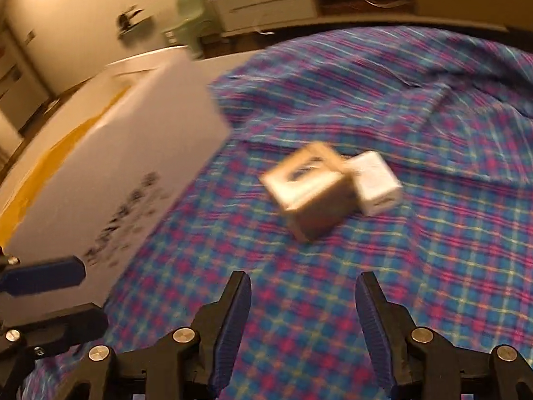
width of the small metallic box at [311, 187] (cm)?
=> 5.0 cm.
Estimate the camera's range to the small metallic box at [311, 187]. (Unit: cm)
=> 18.9 cm.
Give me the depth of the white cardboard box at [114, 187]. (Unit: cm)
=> 21.5 cm.
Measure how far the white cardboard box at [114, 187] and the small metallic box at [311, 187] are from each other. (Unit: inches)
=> 6.6 in.
